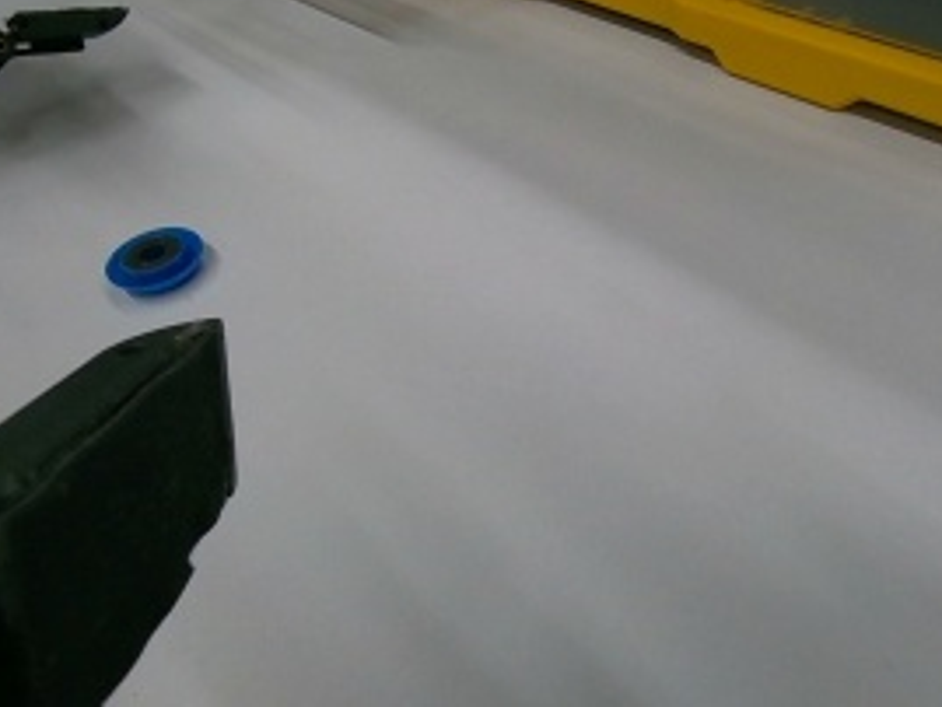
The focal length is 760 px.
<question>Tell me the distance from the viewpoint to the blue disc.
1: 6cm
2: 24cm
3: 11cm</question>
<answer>2</answer>
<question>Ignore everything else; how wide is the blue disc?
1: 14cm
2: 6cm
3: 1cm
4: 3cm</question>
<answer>4</answer>
